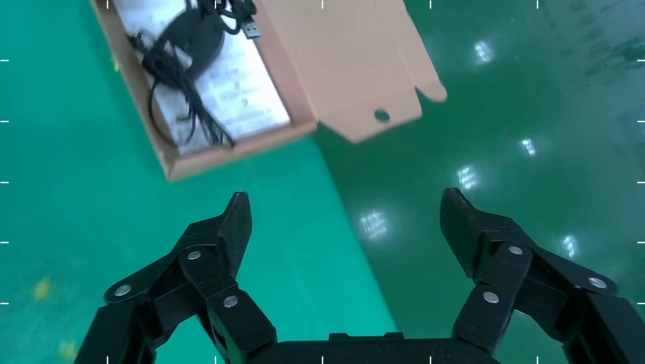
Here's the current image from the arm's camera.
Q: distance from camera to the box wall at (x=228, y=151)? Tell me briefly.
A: About 36.6 cm from the camera.
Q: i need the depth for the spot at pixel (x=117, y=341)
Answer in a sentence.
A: Its depth is about 7.5 cm.
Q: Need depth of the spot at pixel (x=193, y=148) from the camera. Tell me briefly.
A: 37.7 cm.
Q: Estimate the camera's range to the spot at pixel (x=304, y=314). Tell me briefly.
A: 40.3 cm or so.
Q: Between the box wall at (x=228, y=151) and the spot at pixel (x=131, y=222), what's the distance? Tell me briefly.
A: roughly 12.3 cm
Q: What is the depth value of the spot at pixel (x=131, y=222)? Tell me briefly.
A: Close to 33.8 cm.
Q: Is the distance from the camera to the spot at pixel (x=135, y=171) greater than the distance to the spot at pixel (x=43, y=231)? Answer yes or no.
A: Yes.
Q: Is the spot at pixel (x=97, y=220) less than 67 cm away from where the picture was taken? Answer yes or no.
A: Yes.
